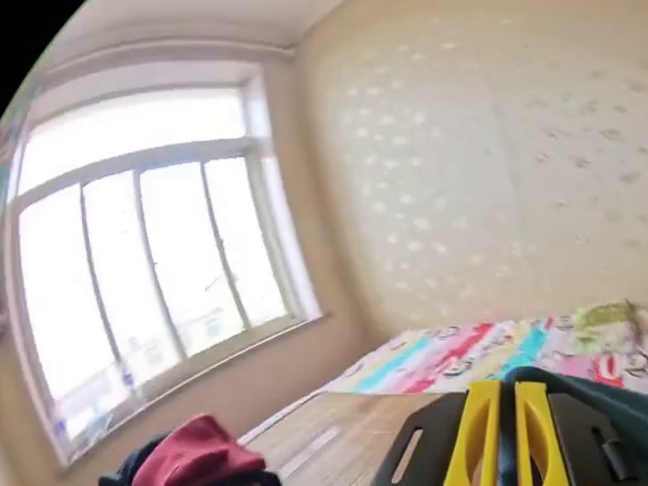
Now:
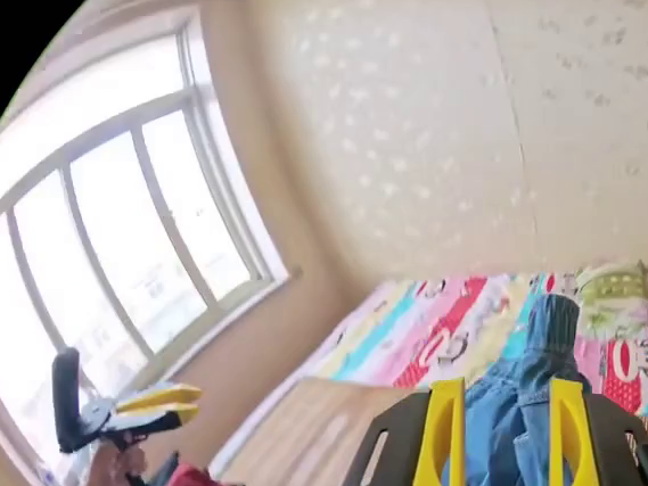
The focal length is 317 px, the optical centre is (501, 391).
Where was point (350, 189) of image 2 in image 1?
[379, 245]
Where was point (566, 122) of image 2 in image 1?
[557, 183]
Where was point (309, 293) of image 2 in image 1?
[337, 332]
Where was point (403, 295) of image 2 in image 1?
[420, 338]
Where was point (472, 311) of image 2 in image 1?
[478, 344]
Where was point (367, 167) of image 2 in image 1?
[395, 227]
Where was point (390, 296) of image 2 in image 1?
[408, 339]
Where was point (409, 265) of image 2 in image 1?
[427, 315]
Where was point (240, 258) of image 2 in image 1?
[280, 294]
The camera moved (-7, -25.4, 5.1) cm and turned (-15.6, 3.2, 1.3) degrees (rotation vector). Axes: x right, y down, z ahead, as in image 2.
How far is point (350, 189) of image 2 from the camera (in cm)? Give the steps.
In image 1: (379, 245)
Lens distortion: too large to triangulate
Estimated depth: about 131.8 cm
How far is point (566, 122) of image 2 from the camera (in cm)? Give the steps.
In image 1: (557, 183)
Lens distortion: too large to triangulate
Estimated depth: about 87.7 cm
